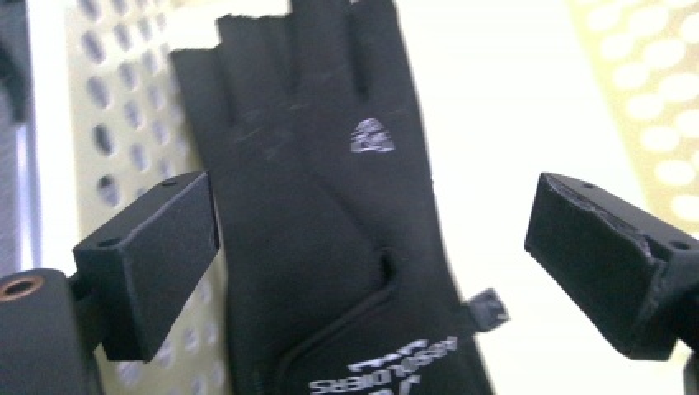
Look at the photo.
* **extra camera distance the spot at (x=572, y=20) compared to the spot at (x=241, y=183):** 39 millimeters
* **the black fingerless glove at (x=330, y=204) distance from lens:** 148 millimeters
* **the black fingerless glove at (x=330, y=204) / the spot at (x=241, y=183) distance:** 36 millimeters
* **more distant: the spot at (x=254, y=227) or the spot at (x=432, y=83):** the spot at (x=432, y=83)
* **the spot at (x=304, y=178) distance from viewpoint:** 149 millimeters
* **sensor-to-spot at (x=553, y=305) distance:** 151 millimeters
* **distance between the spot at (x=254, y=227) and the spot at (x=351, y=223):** 39 millimeters
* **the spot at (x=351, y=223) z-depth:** 148 millimeters
